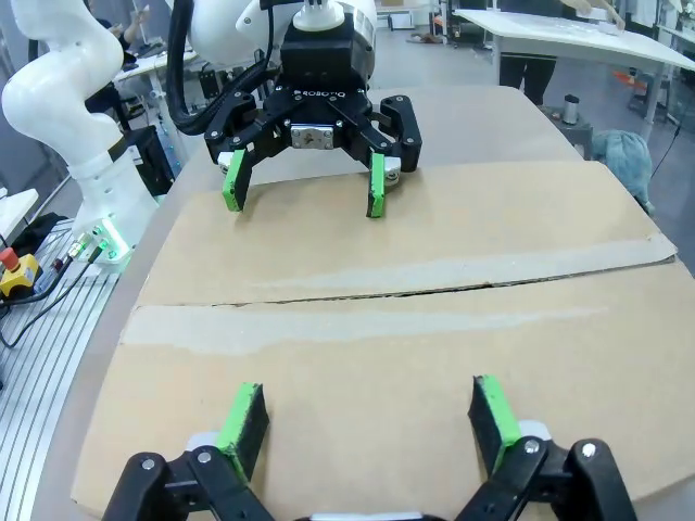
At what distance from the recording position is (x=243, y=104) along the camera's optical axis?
11.17 inches

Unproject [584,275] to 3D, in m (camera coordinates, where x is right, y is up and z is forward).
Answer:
(0.125, -0.001, 0.177)

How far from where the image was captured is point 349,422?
0.142m

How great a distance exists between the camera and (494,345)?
15.8cm

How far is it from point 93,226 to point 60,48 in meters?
0.354

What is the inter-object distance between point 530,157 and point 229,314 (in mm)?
396

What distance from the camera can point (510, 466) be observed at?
0.275ft

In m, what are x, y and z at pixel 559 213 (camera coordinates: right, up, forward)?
(0.134, 0.037, 0.216)

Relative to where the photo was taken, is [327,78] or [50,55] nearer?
[327,78]

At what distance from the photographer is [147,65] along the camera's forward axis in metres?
2.015

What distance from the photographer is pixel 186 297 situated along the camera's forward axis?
21.0 centimetres

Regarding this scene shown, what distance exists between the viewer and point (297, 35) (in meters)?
0.249

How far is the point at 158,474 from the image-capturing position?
0.274 ft

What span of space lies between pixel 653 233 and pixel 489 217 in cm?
11.3

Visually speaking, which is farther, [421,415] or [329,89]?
[329,89]

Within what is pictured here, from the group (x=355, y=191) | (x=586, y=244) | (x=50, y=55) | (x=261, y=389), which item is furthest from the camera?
(x=50, y=55)

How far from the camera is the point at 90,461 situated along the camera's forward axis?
5.38 inches

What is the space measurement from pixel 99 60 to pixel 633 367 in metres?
0.787

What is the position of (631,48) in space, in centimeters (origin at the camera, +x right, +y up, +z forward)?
(112.3, 87.1, 105.0)

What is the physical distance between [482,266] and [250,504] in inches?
6.25

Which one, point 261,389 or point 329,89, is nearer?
point 261,389

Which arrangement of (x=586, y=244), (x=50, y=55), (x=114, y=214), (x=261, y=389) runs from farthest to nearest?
(x=114, y=214), (x=50, y=55), (x=586, y=244), (x=261, y=389)

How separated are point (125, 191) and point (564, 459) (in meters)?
0.776
